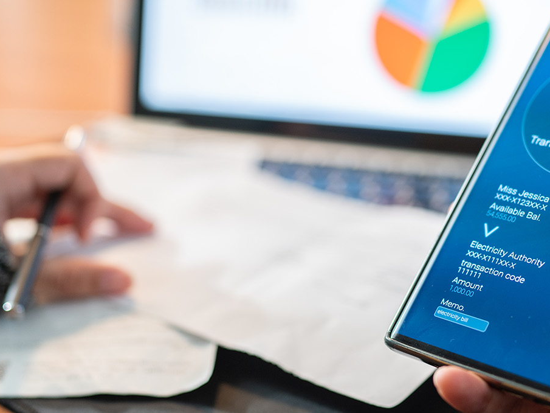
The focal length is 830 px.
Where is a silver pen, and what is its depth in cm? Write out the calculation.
Pixel: (38, 242)
Edge pixels: (10, 316), (80, 128)
Size in the image = sqrt((80 - 10)^2 + (316 - 128)^2) = 201 px
Physical size ≈ 10.4 cm
Depth = focal length * physical size / size in the image = 830 * 10.4 / 201 = 42.9 cm
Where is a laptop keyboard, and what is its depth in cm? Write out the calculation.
Pixel: (372, 183)
Edge pixels: (260, 167), (456, 195)
Size in the image = sqrt((456 - 260)^2 + (195 - 167)^2) = 198 px
Physical size ≈ 13.7 cm
Depth = focal length * physical size / size in the image = 830 * 13.7 / 198 = 57.4 cm
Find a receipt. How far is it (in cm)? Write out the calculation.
Pixel: (273, 266)
Edge pixels: (87, 161), (430, 368)
Size in the image = sqrt((430 - 87)^2 + (368 - 161)^2) = 401 px
Physical size ≈ 22.3 cm
Depth = focal length * physical size / size in the image = 830 * 22.3 / 401 = 46.2 cm
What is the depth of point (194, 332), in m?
0.395
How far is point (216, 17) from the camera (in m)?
0.570
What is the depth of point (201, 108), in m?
0.580
